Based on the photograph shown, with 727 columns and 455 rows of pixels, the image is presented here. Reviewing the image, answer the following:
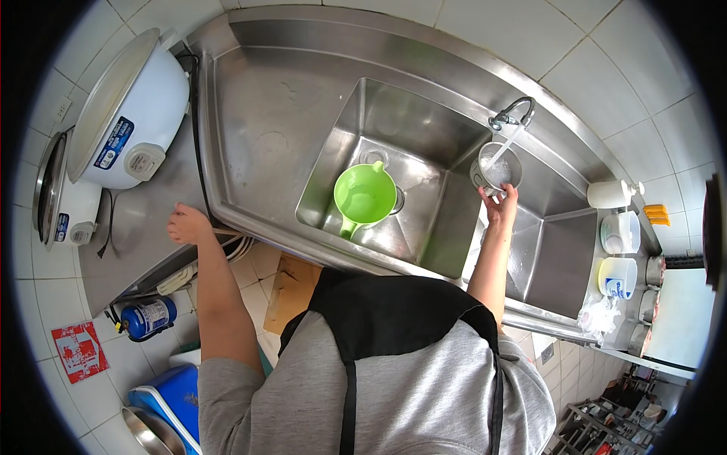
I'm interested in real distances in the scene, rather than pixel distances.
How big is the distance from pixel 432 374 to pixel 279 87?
2.392 ft

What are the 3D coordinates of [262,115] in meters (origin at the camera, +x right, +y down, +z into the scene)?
(-0.281, -0.316, 0.521)

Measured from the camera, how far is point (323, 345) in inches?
8.57

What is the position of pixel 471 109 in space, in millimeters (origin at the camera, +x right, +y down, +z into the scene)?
(299, -356, 550)

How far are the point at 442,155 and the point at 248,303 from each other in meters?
1.340

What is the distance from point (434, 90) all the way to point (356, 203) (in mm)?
467

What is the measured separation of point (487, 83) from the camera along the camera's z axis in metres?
0.471

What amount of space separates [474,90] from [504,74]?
0.128 meters

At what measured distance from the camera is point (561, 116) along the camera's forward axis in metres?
0.412

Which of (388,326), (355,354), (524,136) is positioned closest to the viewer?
(355,354)

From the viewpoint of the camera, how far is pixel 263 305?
1.267 metres

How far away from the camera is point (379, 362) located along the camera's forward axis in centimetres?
20.9

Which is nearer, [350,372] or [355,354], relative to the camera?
[350,372]

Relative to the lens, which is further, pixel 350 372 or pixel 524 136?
pixel 524 136

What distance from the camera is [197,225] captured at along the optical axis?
0.384m

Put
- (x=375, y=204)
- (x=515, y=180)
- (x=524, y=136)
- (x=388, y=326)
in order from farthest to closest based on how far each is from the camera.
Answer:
(x=375, y=204), (x=524, y=136), (x=515, y=180), (x=388, y=326)

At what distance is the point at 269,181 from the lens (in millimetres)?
503

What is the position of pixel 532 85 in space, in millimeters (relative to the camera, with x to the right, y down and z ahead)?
(429, -385, 397)

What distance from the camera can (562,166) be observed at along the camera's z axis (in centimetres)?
54.4

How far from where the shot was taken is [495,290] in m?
0.388

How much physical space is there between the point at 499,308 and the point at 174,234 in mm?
709

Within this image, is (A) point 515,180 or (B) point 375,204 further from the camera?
(B) point 375,204

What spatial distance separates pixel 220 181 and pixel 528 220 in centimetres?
116.5
